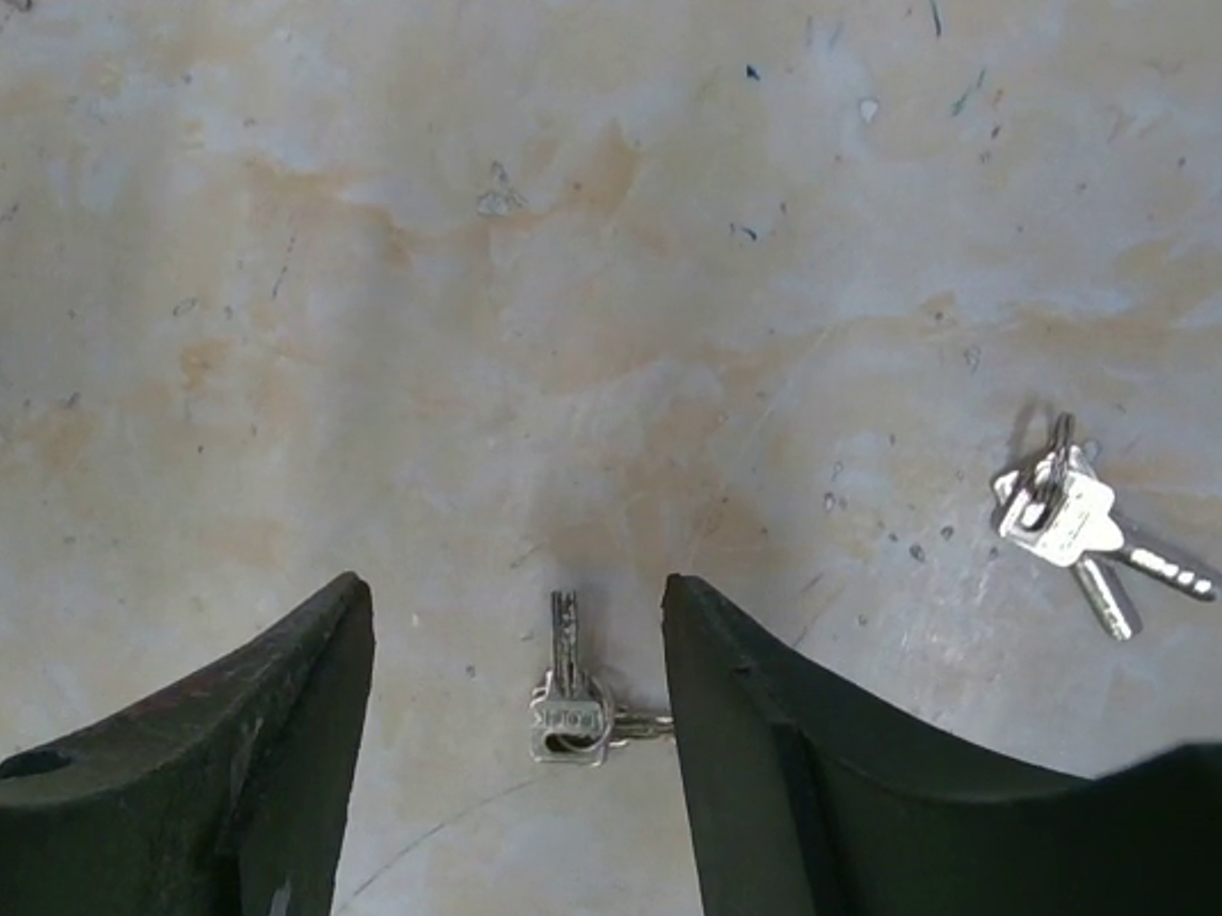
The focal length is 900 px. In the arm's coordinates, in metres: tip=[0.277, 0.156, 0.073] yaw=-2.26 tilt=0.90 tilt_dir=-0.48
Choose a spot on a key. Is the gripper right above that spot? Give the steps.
Key: pixel (574, 711)
Going straight down, the gripper lands at: (592, 556)
Gap right in the picture ≈ -0.004 m
Gap up in the picture ≈ -0.037 m
Picture right, in the arm's axes = (cos(yaw), sin(yaw)) = (cos(-2.26), sin(-2.26)) = (-0.636, -0.772)
Picture up, in the arm's axes = (-sin(yaw), cos(yaw)) = (0.772, -0.636)
Move = gap right · picture right + gap up · picture up = -0.004 · (-0.636, -0.772) + (-0.037) · (0.772, -0.636) = (-0.026, 0.027) m
Target = tip + move = (0.277, 0.156) + (-0.026, 0.027) = (0.251, 0.183) m
Length of the move = √((-0.026)² + 0.027²) = 0.037 m
Lined up (within 0.02 m)? 0.037 ≥ 0.02, so no
